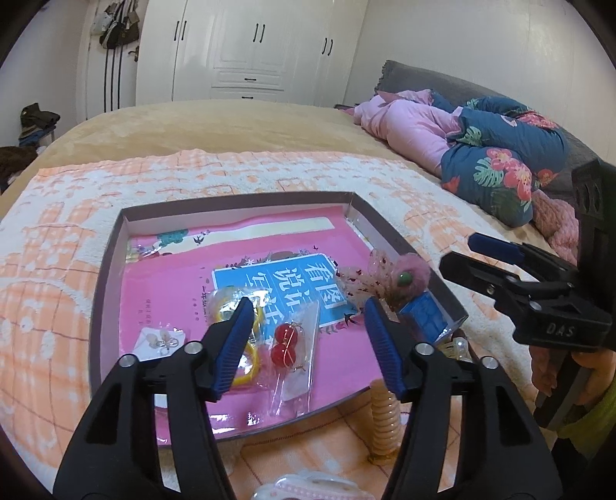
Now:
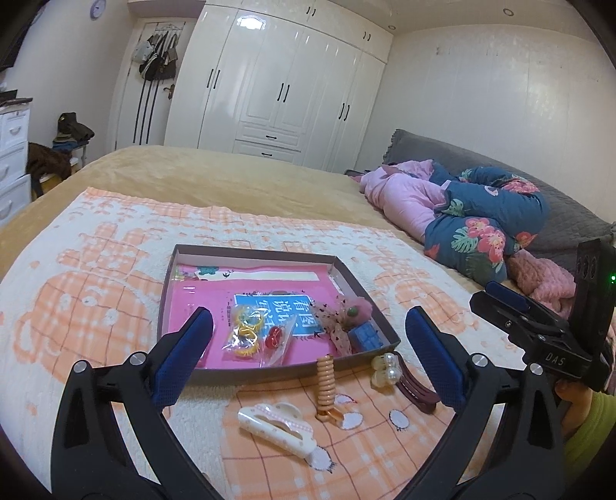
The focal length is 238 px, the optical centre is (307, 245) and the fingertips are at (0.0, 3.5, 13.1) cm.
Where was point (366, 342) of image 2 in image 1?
[427, 326]
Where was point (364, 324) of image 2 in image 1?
[422, 297]
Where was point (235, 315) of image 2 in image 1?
[215, 309]
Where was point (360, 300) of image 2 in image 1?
[413, 260]
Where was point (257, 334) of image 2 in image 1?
[256, 338]
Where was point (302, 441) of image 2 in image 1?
out of view
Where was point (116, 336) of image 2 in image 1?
[57, 376]
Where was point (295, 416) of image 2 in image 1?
[346, 489]
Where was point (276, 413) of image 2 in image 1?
[314, 490]
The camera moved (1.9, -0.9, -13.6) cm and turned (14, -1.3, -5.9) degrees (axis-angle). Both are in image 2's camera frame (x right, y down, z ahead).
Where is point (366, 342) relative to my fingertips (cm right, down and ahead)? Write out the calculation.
In image 1: (427, 326)
Lens distortion: significant, but it mostly cancels in the depth
Corrected for the turn = (427, 326) rotated by (-14, 1.3, 5.9) degrees = (437, 415)
Disparity in y = 415 - 342 = 73 px
Pixels from centre = 415 - 245 = 170 px
Depth = (focal length × move down - pixels from centre × move ahead) / disparity = (238 × (-0.9) - 170 × (-13.6)) / 73 = (-214.2 - (-2312)) / 73 = 2097.8 / 73 = 28.7 cm
Right of the camera ≈ 7.7 cm
Down from the camera ≈ 12.9 cm
Offset = (right, down, depth) - fingertips = (7.7, 12.9, 28.7) - (0.0, 3.5, 13.1) = (7.7, 9.4, 15.6) cm
Would the fingertips close on that exact spot? no
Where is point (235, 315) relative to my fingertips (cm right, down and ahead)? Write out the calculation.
In image 1: (215, 309)
Lens distortion: small
Corrected for the turn = (215, 309) rotated by (-14, 1.3, 5.9) degrees = (203, 365)
Disparity in y = 365 - 315 = 50 px
Pixels from centre = 365 - 245 = 120 px
Depth = (focal length × move down - pixels from centre × move ahead) / disparity = (238 × (-0.9) - 120 × (-13.6)) / 50 = (-214.2 - (-1632)) / 50 = 1417.8 / 50 = 28.4 cm
Right of the camera ≈ -9.2 cm
Down from the camera ≈ 9.0 cm
Offset = (right, down, depth) - fingertips = (-9.2, 9.0, 28.4) - (0.0, 3.5, 13.1) = (-9.2, 5.5, 15.3) cm
Would the fingertips close on that exact spot? no
